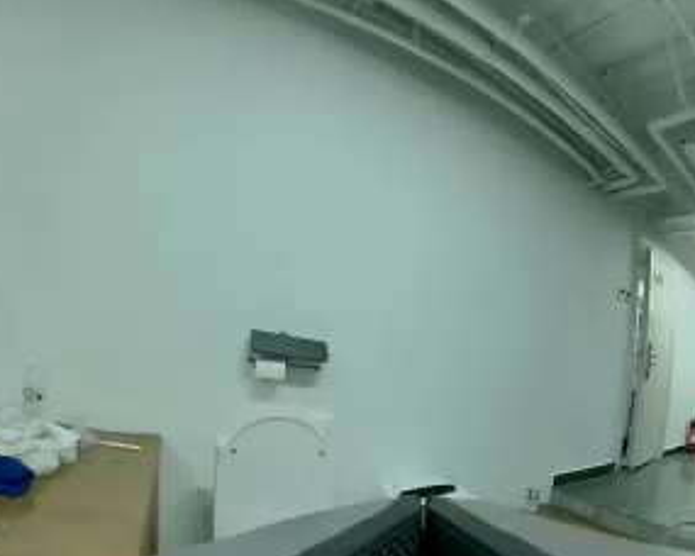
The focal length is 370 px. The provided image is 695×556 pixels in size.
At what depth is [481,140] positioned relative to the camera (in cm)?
192.2

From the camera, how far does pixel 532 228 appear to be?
2.02 meters

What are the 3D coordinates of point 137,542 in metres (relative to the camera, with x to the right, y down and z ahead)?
(-0.415, 0.480, 0.566)

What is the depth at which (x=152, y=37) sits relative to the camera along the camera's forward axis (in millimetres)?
1299

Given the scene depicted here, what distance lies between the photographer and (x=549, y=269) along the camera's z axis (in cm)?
206.6

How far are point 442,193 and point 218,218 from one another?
1.04m

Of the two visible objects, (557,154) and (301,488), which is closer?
(301,488)

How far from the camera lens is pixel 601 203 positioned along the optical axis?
2.42 m

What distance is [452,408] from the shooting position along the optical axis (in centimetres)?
168.0

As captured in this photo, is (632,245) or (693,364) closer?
(632,245)

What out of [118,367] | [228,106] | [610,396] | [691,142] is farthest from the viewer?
[610,396]

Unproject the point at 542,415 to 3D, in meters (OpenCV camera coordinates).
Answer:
(1.170, 0.837, 1.939)

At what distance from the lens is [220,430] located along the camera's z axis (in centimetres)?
129.1

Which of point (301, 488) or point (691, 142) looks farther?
point (691, 142)

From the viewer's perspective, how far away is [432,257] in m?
1.71

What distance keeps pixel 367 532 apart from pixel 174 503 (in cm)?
149.2

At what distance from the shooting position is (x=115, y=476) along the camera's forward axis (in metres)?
0.83

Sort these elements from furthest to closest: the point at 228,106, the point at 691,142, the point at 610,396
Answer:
the point at 610,396
the point at 691,142
the point at 228,106

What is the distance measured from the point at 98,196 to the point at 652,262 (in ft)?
12.41

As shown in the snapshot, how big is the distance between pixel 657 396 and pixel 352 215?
3232 mm

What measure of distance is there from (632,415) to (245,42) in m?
3.62

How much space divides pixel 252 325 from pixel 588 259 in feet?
7.41

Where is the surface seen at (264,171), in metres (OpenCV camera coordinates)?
(-0.326, -0.412, 1.437)
